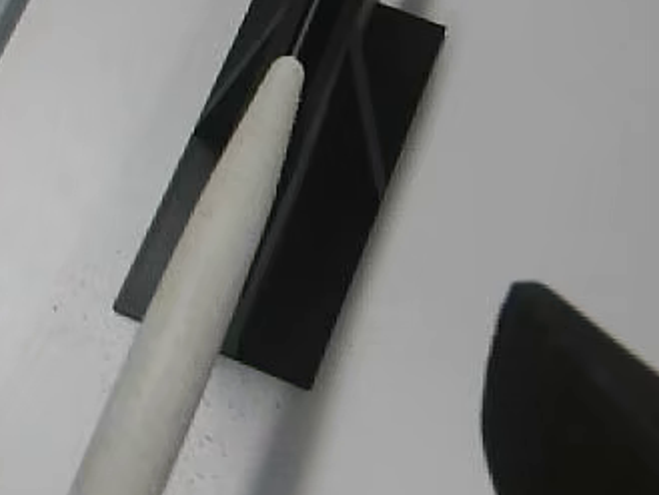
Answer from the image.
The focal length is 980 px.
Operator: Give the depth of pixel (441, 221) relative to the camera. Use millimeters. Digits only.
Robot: 378
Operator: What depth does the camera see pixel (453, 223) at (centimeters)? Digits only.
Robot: 37.8
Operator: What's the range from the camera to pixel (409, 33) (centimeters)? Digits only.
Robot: 39.0
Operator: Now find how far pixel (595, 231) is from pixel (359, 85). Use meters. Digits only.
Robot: 0.139
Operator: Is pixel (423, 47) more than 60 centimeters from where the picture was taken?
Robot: No
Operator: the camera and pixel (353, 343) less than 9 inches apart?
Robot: No
